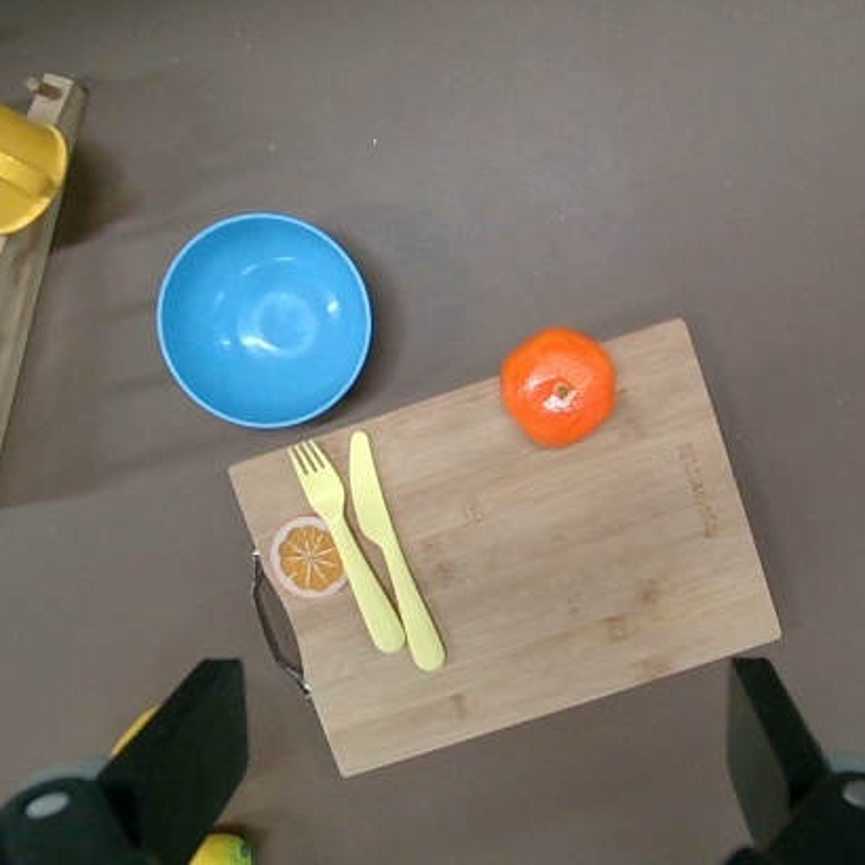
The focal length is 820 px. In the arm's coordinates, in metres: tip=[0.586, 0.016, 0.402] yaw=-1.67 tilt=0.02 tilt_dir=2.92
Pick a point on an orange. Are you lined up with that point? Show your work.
Orange: at (560, 380)
Where the gripper would land: (525, 410)
Offset right in the picture ~ 0.020 m
Offset up in the picture ~ 0.018 m
Picture right, in the arm's axes = (cos(yaw), sin(yaw)) = (cos(-1.67), sin(-1.67)) = (-0.099, -0.995)
Picture up, in the arm's axes = (-sin(yaw), cos(yaw)) = (0.995, -0.099)
Move = offset right * picture right + offset up * picture up = 0.020 * (-0.099, -0.995) + 0.018 * (0.995, -0.099) = (0.016, -0.022) m
Target = tip + move = (0.586, 0.016) + (0.016, -0.022) = (0.602, -0.006) m
Length of the move = sqrt(0.016**2 + (-0.022)**2) = 0.027 m
Lined up (within 0.02 m)? 0.027 >= 0.02, so no
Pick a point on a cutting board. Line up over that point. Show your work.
Cutting board: at (587, 570)
Where the gripper would land: (525, 410)
Offset right in the picture ~ 0.038 m
Offset up in the picture ~ -0.122 m
Picture right, in the arm's axes = (cos(yaw), sin(yaw)) = (cos(-1.67), sin(-1.67)) = (-0.099, -0.995)
Picture up, in the arm's axes = (-sin(yaw), cos(yaw)) = (0.995, -0.099)
Move = offset right * picture right + offset up * picture up = 0.038 * (-0.099, -0.995) + (-0.122) * (0.995, -0.099) = (-0.125, -0.026) m
Target = tip + move = (0.586, 0.016) + (-0.125, -0.026) = (0.461, -0.010) m
Length of the move = sqrt((-0.125)**2 + (-0.026)**2) = 0.128 m
Lined up already (within 0.02 m)? 0.128 >= 0.02, so no
